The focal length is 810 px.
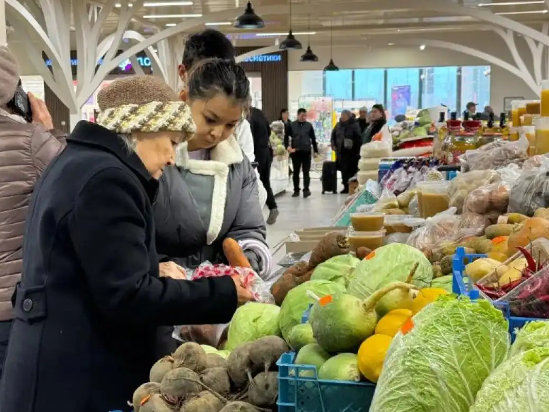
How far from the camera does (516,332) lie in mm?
1507

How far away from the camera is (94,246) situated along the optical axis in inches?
73.1

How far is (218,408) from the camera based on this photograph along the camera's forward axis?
5.82 feet

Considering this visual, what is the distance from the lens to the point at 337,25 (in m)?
20.2

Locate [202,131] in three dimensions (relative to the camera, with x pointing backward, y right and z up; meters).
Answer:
(-2.61, -0.23, 0.24)

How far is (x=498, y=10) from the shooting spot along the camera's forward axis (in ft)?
58.5

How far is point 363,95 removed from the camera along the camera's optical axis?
26.3 meters

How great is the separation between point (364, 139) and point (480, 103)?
39.0 ft

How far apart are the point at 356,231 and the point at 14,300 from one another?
182 centimetres

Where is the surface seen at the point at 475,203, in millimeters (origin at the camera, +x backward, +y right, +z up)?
(-3566, 877, 11)

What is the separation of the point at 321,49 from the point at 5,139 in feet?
74.2

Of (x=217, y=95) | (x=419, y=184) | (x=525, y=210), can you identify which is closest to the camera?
(x=217, y=95)

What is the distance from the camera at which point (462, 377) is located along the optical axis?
1368 millimetres

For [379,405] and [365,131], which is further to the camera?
[365,131]

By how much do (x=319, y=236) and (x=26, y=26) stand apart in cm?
856

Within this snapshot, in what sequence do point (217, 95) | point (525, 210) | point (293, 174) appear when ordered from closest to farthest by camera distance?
point (217, 95), point (525, 210), point (293, 174)

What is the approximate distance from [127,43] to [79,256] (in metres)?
20.5

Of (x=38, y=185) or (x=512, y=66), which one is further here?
(x=512, y=66)

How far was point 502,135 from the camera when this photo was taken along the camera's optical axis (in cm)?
675

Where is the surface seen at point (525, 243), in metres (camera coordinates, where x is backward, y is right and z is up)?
(-2.45, 0.76, -0.11)

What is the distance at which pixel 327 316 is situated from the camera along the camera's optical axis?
1770 mm

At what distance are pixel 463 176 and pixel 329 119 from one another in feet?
68.4

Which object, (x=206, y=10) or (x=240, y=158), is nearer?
(x=240, y=158)
